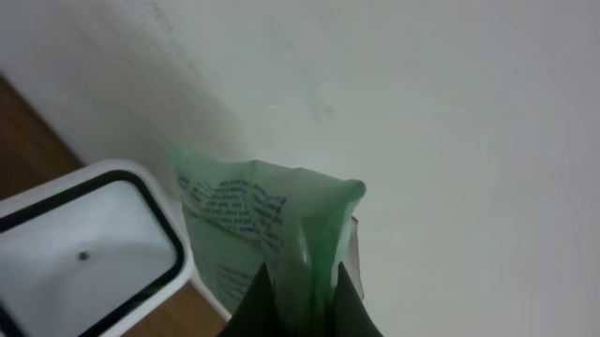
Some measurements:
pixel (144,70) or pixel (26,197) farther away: pixel (144,70)
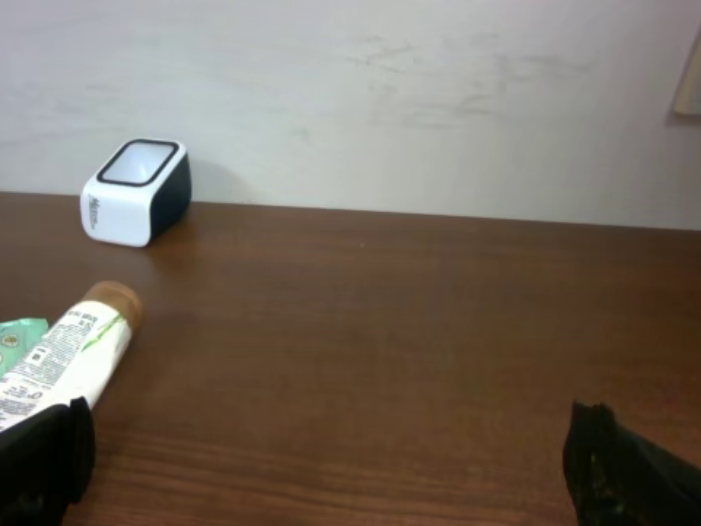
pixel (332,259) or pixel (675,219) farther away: pixel (675,219)
